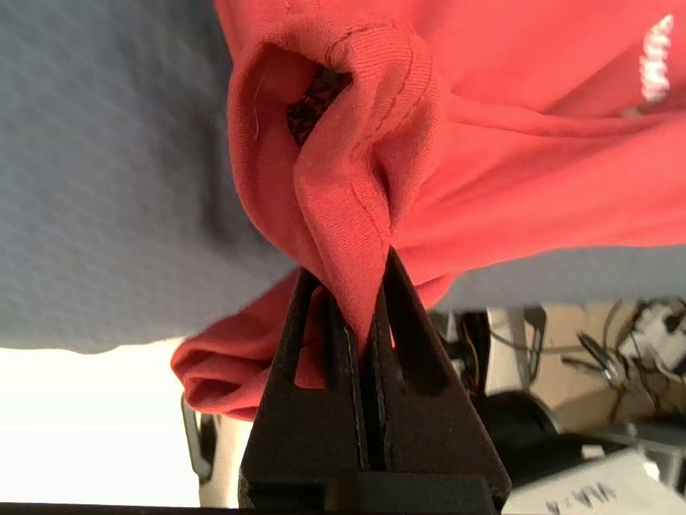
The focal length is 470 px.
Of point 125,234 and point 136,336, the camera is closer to point 125,234.
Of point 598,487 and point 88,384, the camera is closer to point 598,487.
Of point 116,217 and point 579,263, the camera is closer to point 116,217.
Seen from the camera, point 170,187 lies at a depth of 6.2 inches.
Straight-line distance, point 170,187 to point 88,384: 29.8 inches.
